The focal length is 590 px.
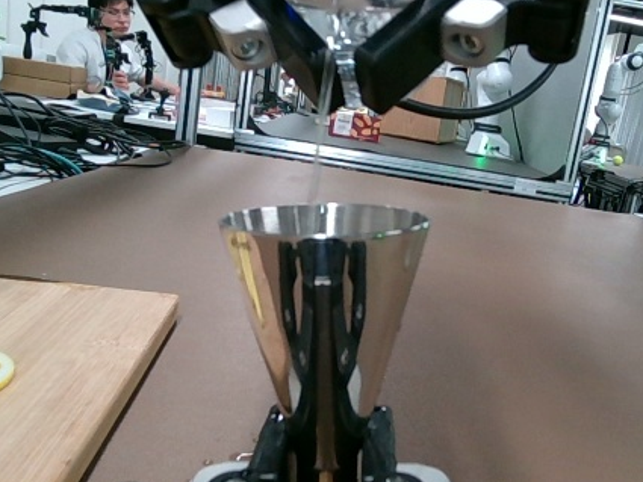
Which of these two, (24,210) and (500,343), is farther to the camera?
(24,210)

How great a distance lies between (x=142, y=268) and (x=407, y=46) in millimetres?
404

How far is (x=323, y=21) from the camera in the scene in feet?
0.68

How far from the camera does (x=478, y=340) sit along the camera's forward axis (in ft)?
1.59

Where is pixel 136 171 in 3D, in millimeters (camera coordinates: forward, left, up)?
(1023, 313, 120)

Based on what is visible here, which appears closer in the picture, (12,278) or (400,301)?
(400,301)

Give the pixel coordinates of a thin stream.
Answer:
(318, 145)

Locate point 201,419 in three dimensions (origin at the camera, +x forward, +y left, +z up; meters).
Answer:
(0.324, 0.064, -0.096)

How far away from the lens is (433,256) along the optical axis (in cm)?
74.5

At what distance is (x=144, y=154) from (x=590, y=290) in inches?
34.94

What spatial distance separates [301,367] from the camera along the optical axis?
121mm

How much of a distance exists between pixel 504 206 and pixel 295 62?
1.11 metres

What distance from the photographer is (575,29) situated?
197 millimetres

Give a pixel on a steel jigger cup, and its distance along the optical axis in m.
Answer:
(321, 289), 0.113 m

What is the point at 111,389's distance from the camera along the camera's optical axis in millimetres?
309

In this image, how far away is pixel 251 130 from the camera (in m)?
2.04

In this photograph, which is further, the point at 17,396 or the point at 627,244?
the point at 627,244

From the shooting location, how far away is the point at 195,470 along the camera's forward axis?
283mm

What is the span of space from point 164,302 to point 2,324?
0.332 ft
